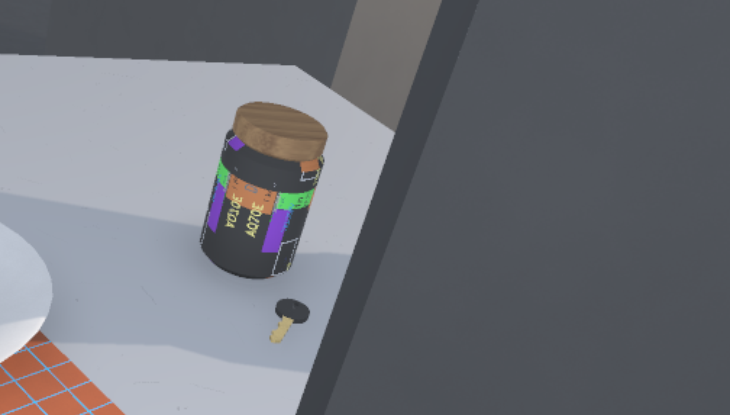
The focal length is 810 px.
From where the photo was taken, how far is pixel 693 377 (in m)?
0.243

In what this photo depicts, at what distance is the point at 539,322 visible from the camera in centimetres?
24.3

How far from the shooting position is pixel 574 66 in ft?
0.701

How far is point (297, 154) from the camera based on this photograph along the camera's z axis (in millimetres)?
522

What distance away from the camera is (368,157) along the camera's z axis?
0.836m

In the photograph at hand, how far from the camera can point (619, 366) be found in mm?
245

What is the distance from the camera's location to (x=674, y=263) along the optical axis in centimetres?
23.0

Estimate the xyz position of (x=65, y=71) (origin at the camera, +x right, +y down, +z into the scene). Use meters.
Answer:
(-0.290, -0.131, 0.787)

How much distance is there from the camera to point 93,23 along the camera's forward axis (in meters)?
1.597

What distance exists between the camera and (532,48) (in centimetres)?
21.4
